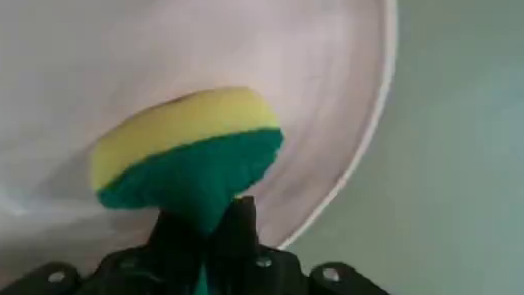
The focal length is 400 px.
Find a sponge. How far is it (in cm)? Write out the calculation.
Location: (182, 157)
Edges: (121, 207), (270, 108)
Span in the image = √((270 - 121)² + (207 - 108)²) = 179 px
Real span ≈ 6.8 cm
Depth = focal length · real span / span in the image = 400 · 6.8 / 179 = 15.2 cm
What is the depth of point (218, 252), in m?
0.11
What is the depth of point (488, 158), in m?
0.25
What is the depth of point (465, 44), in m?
0.19
